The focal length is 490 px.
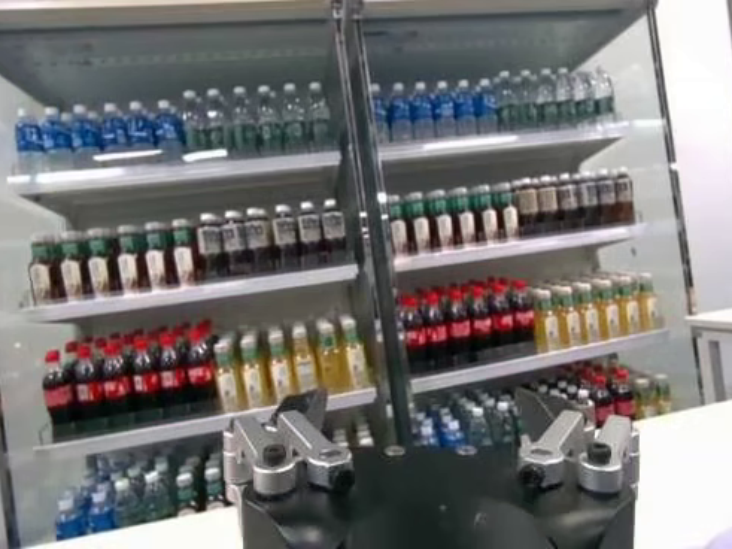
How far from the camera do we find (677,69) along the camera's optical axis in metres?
2.234

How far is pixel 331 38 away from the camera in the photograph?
1.371 meters

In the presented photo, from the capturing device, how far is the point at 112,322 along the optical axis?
63.91 inches

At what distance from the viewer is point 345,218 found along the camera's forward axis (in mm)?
1479

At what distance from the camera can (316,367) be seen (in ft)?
4.707

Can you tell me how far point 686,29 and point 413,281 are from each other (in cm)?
185.6

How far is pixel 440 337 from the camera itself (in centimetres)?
147.2

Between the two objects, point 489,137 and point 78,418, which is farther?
point 489,137

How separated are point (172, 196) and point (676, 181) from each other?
159.4 centimetres

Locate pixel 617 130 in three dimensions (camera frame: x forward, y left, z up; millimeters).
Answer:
(1608, -847, 483)

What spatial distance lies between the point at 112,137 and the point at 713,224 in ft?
8.274

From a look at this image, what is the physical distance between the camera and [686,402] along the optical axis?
152.3 cm

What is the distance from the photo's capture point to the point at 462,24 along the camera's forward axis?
1.501 metres

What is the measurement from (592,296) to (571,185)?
1.203 feet

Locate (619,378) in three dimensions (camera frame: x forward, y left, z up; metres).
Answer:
(1.571, -0.838, -0.342)

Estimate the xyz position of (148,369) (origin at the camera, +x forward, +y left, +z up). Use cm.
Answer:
(134.8, 58.5, -25.5)

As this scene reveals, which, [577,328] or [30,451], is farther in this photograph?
[577,328]

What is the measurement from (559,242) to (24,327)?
154.9 centimetres

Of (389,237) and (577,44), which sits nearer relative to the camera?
(389,237)

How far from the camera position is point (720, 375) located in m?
1.377

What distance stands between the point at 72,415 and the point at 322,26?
1262 millimetres
